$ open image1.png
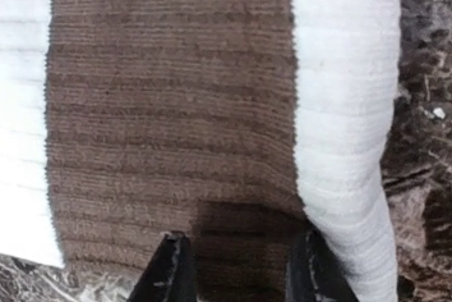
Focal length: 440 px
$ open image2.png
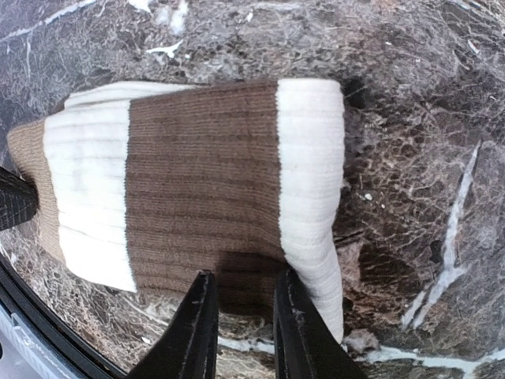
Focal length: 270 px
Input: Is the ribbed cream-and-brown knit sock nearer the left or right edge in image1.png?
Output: left
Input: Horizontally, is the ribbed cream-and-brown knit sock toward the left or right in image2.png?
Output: left
